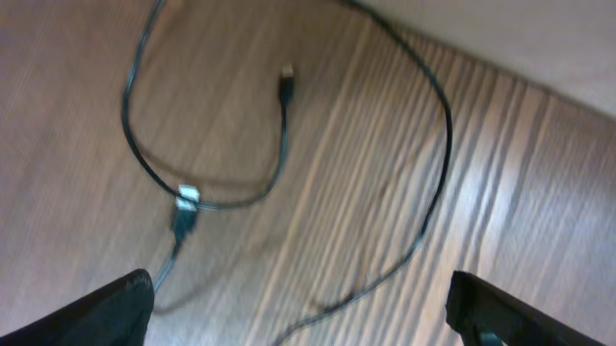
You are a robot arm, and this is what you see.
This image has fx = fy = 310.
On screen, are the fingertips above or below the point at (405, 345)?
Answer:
above
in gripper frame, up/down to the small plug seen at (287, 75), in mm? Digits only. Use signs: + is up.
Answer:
43
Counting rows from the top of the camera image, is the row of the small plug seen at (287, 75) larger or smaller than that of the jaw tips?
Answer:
smaller
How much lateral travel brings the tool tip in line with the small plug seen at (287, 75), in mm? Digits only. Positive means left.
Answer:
13
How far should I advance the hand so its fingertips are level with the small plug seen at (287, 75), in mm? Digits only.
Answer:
148
